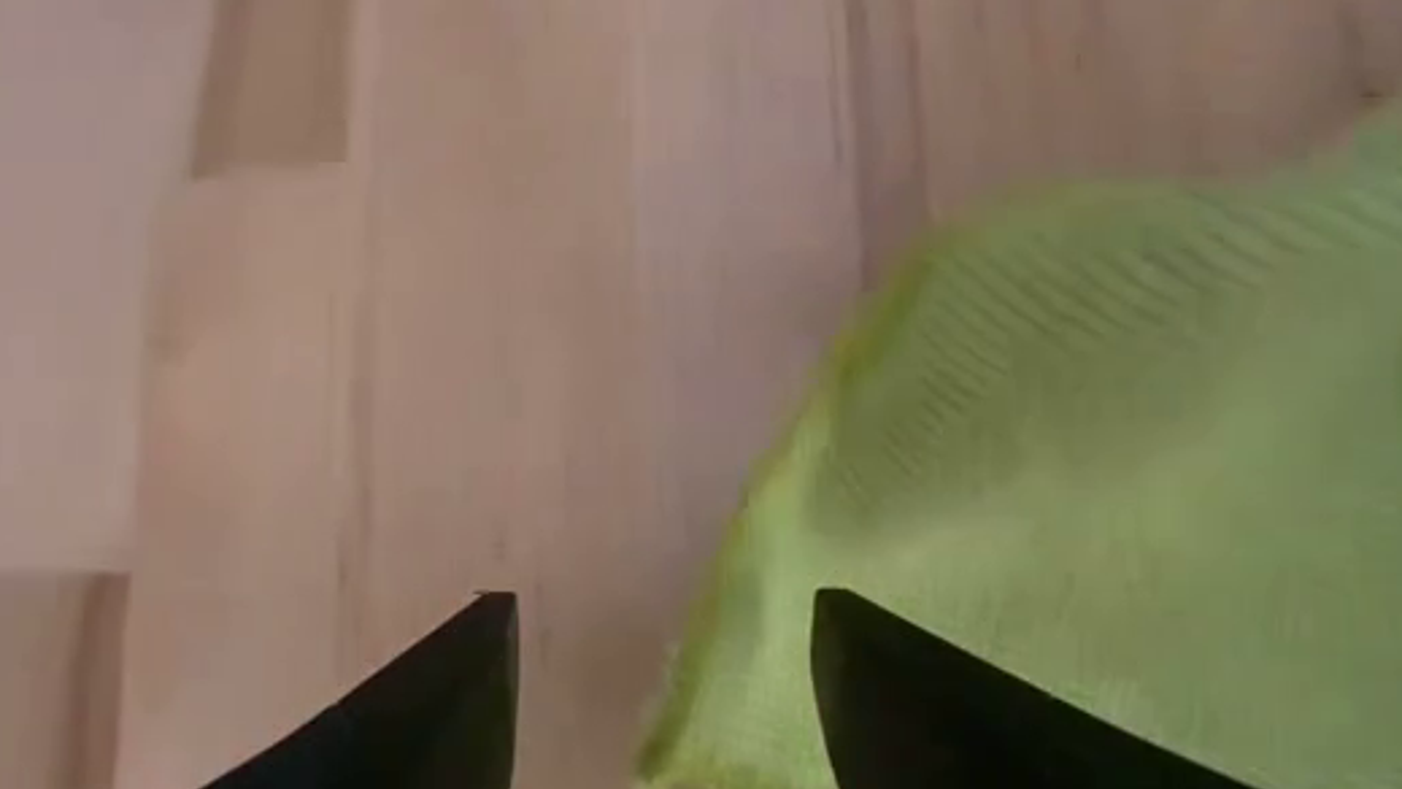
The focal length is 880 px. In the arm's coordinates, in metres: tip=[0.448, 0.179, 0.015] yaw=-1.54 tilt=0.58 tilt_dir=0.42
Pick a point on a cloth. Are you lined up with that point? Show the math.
Cloth: at (1100, 463)
Where the gripper would land: (691, 630)
Offset right in the image ≈ 0.057 m
Offset up in the image ≈ 0.022 m
Image right, in the arm's axes = (cos(yaw), sin(yaw)) = (cos(-1.54), sin(-1.54)) = (0.031, -1.000)
Image up, in the arm's axes = (-sin(yaw), cos(yaw)) = (1.000, 0.031)
Move = offset right · image right + offset up · image up = 0.057 · (0.031, -1.000) + 0.022 · (1.000, 0.031) = (0.024, -0.056) m
Target = tip + move = (0.448, 0.179) + (0.024, -0.056) = (0.472, 0.123) m
Length of the move = √(0.024² + (-0.056)²) = 0.061 m
Lined up (within 0.02 m)? 0.061 ≥ 0.02, so no
